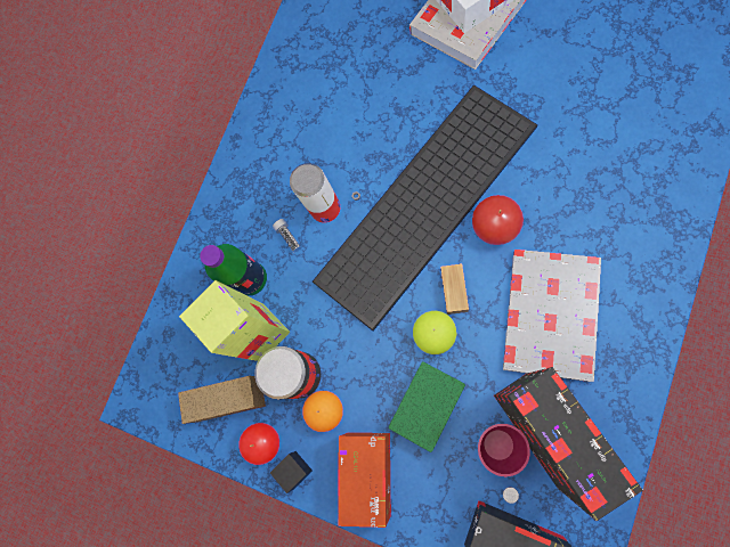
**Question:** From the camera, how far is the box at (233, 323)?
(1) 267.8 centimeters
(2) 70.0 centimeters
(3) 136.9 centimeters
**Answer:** 2

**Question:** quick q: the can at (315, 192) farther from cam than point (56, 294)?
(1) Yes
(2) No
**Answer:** 2

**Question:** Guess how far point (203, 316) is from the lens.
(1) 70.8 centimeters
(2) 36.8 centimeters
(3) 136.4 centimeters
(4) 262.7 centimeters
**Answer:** 1

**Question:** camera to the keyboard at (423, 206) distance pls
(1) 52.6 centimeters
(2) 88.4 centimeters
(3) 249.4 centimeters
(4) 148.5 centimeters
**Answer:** 2

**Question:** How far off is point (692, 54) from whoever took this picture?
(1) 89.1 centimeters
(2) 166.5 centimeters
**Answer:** 1

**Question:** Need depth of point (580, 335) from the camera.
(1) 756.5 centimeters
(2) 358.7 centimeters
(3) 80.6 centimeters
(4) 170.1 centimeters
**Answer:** 3

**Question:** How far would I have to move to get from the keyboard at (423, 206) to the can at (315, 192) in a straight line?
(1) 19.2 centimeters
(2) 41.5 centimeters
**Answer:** 1

